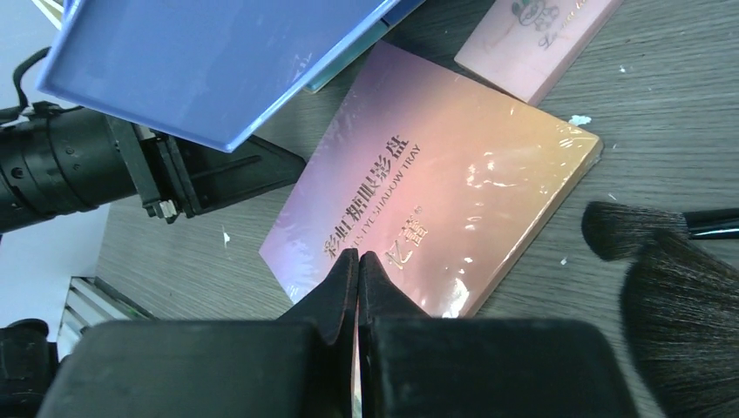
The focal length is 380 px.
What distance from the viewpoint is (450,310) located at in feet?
0.59

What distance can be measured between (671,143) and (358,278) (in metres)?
0.14

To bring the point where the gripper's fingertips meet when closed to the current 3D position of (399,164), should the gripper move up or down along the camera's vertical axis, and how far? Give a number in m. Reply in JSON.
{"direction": "up", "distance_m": 0.046}

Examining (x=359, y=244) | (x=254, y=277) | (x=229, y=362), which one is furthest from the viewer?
(x=254, y=277)

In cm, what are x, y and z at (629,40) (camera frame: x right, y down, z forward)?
(11.5, -7.5, 16.1)

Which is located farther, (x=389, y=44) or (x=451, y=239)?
(x=389, y=44)

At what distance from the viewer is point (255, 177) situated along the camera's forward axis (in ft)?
0.83

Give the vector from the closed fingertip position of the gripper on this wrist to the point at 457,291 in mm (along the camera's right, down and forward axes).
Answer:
(47, 19, 32)

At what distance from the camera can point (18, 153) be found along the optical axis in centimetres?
19.7

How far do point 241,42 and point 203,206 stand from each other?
126 millimetres

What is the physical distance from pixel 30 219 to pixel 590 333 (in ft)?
0.90

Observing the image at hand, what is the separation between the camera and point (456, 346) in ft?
0.11

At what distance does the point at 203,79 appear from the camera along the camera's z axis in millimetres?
145

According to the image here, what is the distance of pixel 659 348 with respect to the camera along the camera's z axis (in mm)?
136

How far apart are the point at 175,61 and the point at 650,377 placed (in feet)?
0.68

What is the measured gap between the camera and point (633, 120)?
15.5 cm

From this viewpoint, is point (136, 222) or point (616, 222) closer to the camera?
point (616, 222)

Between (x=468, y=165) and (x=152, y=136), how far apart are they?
0.570 ft

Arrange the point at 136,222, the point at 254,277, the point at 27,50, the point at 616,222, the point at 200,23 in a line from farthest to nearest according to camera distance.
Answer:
the point at 27,50 → the point at 136,222 → the point at 254,277 → the point at 616,222 → the point at 200,23

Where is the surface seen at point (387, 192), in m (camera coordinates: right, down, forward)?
(0.013, -0.012, 0.214)

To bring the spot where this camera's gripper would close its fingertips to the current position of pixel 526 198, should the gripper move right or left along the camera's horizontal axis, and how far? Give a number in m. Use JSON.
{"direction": "right", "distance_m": 0.075}

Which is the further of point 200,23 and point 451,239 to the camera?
point 451,239

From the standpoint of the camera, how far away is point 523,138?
0.566 feet

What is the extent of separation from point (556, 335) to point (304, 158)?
10.32 inches

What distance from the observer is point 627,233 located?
5.88 inches

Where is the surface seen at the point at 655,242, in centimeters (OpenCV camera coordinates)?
(11.1, 1.1, 14.3)

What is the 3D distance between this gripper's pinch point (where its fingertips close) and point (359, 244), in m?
0.07
